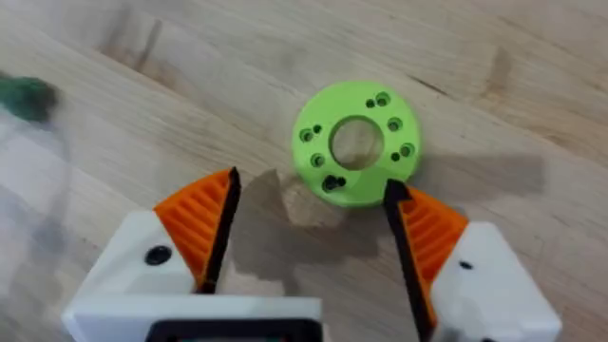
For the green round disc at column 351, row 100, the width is 8.6 cm.
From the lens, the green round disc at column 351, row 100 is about 23.8 cm away.
